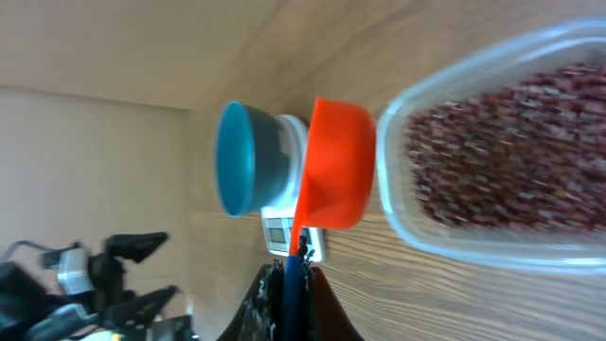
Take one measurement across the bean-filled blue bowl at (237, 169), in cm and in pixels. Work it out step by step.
Actual span ~ 13.9 cm
Edge pixels: (251, 107), (251, 211)
Span in pixels = 211 - 107 = 104 px
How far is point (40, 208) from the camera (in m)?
0.923
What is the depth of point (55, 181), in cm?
94.3
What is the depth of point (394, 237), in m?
0.321
